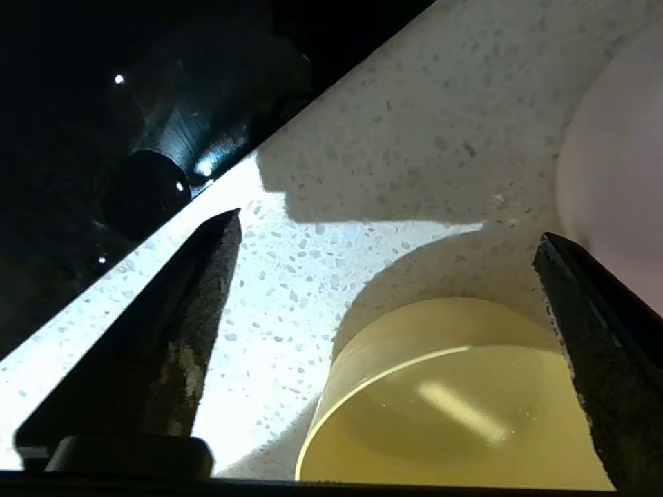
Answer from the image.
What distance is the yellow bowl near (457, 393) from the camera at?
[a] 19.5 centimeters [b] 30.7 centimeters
[a]
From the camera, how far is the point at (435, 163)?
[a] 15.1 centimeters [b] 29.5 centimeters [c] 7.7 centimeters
[a]
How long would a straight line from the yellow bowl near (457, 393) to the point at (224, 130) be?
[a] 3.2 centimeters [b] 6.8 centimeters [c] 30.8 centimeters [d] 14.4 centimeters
[d]
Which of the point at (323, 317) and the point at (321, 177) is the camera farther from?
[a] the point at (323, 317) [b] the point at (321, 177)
[a]
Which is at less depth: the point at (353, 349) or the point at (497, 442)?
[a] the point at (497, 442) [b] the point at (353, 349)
[b]
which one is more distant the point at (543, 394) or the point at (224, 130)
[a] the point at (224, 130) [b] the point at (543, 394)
[b]
